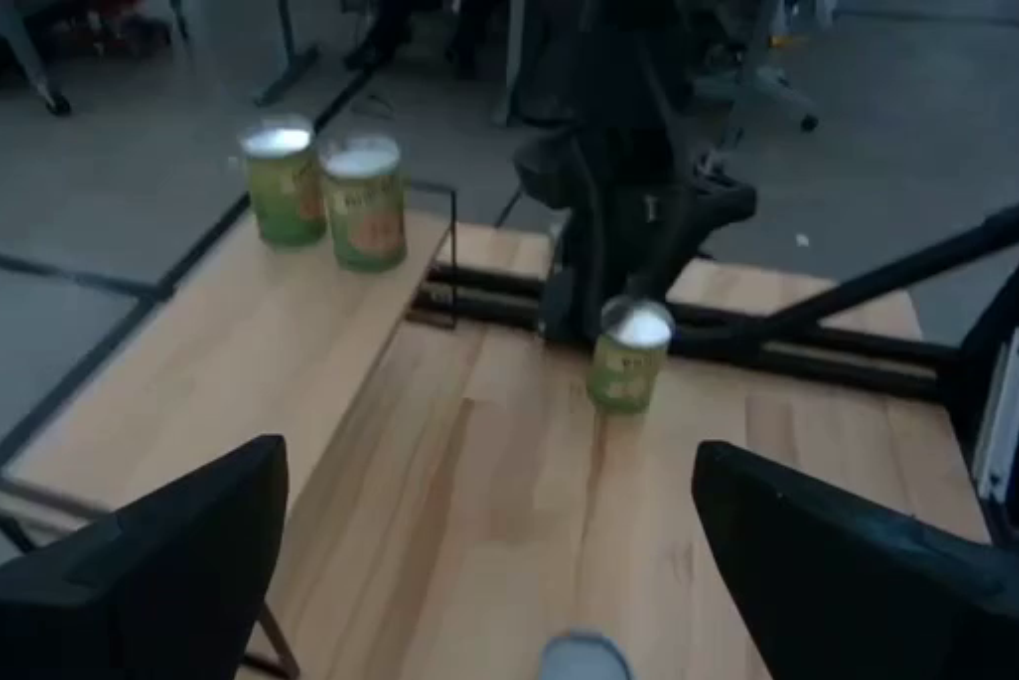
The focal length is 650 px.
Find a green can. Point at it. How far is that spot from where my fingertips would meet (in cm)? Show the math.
Where the fingertips would meet: pixel (506, 476), depth ≈ 11.0 cm
Green can: pixel (630, 350), depth ≈ 58.5 cm
Ahead = object depth - fingertip depth = 58.5 - 11.0 = 47.5 cm
Right of the fingertips ≈ 15.7 cm
Down from the fingertips ≈ -3.1 cm
Distance = sqrt(ahead^2 + right^2 + down^2) = sqrt(47.5^2 + 15.7^2 + (-3.1)^2) = 50.1 cm
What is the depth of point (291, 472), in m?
0.426
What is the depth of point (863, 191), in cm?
248.8
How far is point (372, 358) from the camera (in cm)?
49.9
